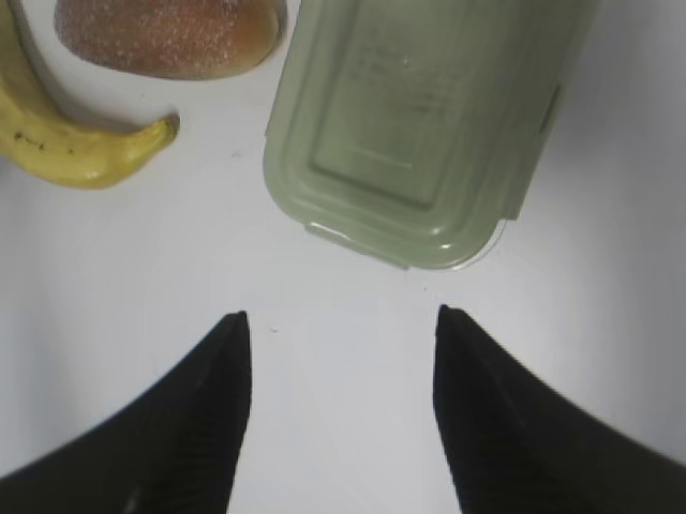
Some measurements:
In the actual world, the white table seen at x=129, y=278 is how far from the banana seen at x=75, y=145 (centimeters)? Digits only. 8.6
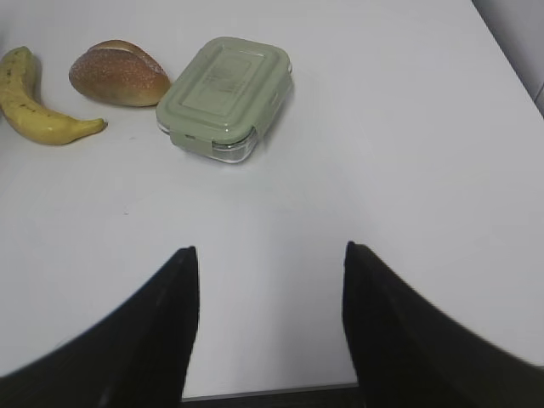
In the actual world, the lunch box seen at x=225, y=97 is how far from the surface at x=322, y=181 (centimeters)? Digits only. 12.6
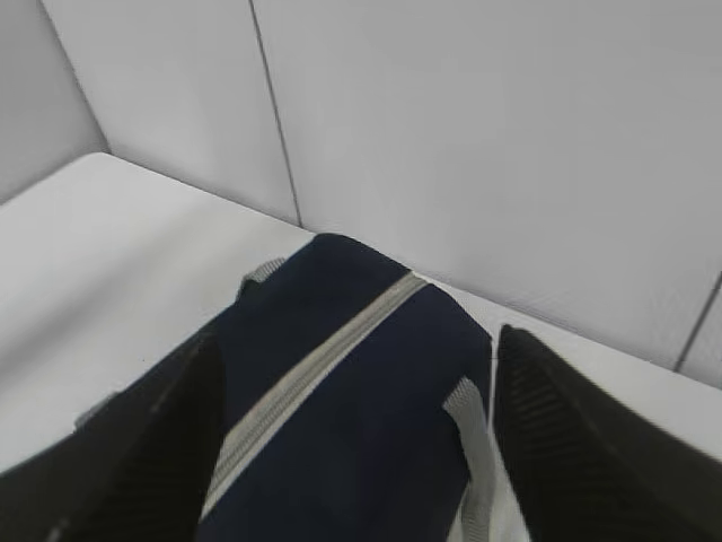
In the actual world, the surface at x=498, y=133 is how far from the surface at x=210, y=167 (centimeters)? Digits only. 42.7
